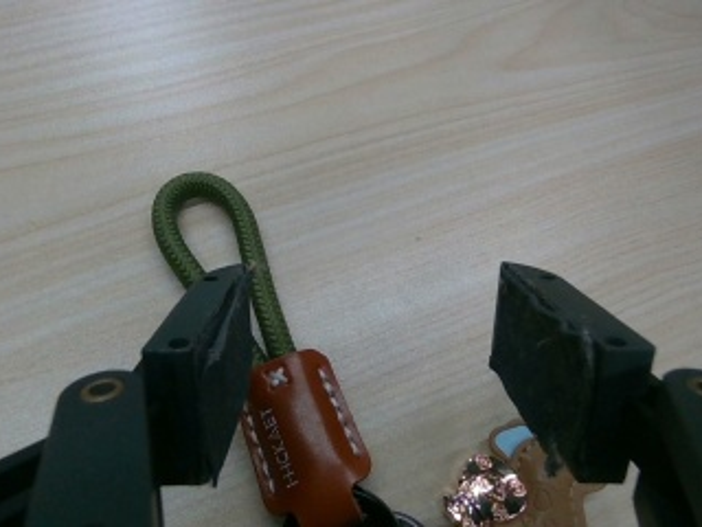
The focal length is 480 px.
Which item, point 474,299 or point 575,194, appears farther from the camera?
point 575,194

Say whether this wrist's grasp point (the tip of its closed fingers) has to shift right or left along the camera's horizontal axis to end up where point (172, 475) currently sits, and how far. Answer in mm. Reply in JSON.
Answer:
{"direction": "left", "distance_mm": 32}

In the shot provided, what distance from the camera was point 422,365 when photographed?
132mm

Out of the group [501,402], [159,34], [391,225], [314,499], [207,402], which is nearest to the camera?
[207,402]

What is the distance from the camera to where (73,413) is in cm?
5.8

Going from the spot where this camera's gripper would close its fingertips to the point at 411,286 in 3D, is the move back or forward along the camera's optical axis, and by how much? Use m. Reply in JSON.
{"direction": "forward", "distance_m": 0.028}

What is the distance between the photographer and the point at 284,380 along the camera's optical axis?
0.369 feet

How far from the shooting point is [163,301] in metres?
0.131

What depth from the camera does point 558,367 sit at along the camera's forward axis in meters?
0.078

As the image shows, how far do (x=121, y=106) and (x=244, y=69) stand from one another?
0.045m

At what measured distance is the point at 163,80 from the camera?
167mm

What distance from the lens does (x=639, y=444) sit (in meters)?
0.068

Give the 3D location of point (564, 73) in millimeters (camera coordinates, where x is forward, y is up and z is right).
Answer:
(190, 75, 84)

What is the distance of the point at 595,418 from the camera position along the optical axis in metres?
0.070

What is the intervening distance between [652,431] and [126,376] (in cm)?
7.3

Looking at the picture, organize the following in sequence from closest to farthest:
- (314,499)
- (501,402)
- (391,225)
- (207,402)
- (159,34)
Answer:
(207,402) < (314,499) < (501,402) < (391,225) < (159,34)

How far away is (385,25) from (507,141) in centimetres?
7.0

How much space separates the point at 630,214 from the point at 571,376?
0.369 feet

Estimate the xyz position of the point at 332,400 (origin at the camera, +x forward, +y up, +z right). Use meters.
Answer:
(0.112, -0.032, -0.005)

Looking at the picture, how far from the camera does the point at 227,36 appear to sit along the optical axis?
179 mm

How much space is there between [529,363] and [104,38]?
0.596 ft

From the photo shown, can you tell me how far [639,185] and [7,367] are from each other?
0.203 metres

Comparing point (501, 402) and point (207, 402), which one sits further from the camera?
point (501, 402)

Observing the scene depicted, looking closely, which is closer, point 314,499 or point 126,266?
point 314,499

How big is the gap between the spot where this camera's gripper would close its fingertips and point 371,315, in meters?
0.024

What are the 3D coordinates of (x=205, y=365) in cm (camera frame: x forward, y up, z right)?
(6.8, -1.5, -2.1)

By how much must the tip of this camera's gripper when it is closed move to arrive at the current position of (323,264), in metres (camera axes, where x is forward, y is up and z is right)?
(0.028, 0.007, -0.014)
